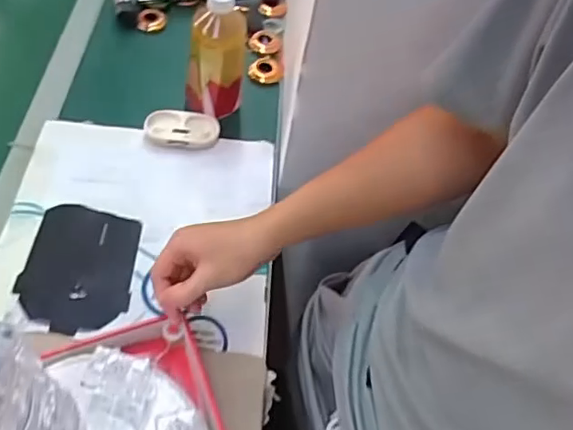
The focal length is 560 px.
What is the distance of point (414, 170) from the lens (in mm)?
483

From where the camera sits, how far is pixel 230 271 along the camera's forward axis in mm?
510

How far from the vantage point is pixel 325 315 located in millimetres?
585

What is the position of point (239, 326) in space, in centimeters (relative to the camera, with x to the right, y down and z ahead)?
(-5.1, 11.6, 60.7)

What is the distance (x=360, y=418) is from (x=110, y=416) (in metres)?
0.211

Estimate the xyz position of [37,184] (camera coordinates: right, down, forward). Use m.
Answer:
(-0.301, -0.036, 0.651)

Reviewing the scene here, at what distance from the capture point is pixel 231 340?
1.963ft

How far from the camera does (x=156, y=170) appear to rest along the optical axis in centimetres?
68.6

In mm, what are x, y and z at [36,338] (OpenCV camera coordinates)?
(-254, 125, 562)

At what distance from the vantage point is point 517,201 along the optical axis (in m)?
0.311

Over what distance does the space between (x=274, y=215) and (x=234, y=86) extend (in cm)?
28.8

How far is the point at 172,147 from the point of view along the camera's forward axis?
70.2 centimetres

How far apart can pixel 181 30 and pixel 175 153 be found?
258 mm

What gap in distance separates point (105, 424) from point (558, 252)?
38.9cm

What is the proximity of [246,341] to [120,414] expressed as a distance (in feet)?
0.500

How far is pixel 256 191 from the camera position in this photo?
707 millimetres

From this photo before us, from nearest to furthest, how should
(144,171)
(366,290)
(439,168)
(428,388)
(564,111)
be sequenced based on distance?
(564,111) → (428,388) → (439,168) → (366,290) → (144,171)

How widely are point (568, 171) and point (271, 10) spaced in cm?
68.4

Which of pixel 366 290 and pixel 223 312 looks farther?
pixel 223 312

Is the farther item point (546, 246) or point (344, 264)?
point (344, 264)

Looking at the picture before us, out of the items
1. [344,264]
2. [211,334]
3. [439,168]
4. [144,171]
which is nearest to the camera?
[439,168]

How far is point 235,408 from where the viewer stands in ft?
2.045
